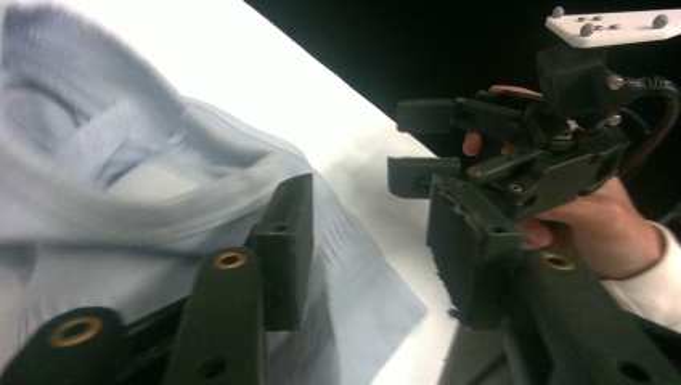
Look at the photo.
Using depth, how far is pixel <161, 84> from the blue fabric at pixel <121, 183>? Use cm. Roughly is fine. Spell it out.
Seven centimetres
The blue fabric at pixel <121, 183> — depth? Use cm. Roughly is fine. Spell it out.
Twenty centimetres
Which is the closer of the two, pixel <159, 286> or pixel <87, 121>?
Pixel <159, 286>
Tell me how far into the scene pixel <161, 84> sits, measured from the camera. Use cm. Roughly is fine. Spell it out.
Twenty-three centimetres
